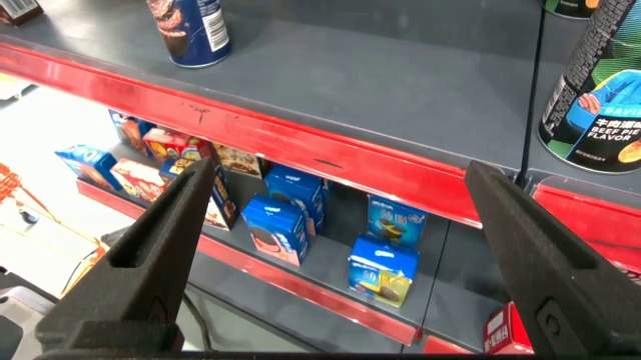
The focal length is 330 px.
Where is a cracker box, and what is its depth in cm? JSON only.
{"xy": [274, 219], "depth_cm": 53.7}
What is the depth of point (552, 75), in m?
0.285
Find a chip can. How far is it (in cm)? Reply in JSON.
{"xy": [190, 21], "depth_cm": 29.6}
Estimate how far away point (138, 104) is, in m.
0.340
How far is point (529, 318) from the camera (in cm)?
8.8
